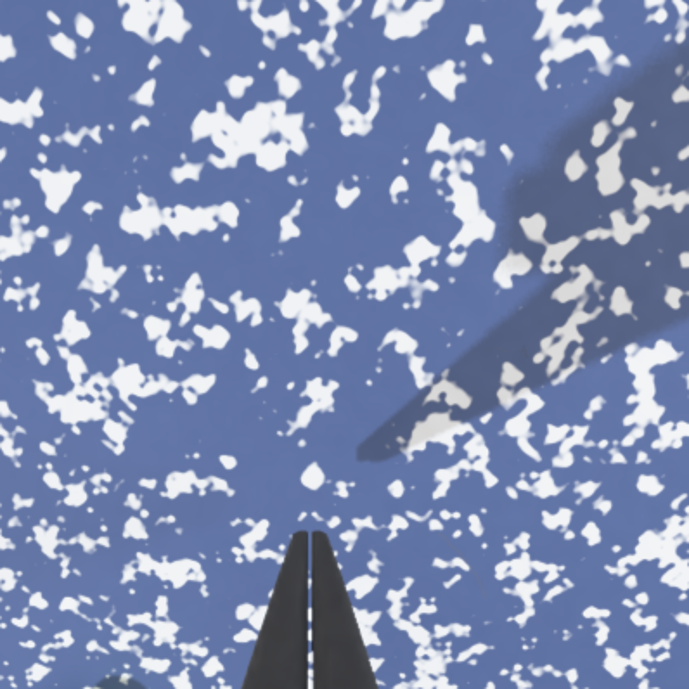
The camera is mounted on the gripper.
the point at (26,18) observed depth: 106 mm.
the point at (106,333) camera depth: 122 mm.
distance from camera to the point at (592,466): 137 mm.
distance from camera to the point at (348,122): 115 mm.
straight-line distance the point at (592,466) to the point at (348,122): 117 mm.
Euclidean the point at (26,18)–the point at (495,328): 140 mm.
